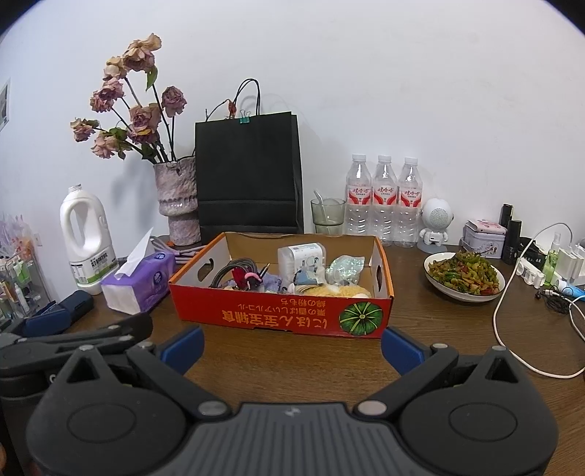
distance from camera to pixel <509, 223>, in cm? approx. 52.9 cm
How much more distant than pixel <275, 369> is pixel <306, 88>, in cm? approx. 25.6 cm
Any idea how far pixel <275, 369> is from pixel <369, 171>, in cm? approx. 52.3 cm
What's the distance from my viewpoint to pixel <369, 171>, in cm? approx. 63.6 cm
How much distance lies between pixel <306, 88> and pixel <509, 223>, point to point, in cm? approx. 62.3 cm
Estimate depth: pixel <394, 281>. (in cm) approx. 50.9 cm
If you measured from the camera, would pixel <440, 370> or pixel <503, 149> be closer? pixel <440, 370>
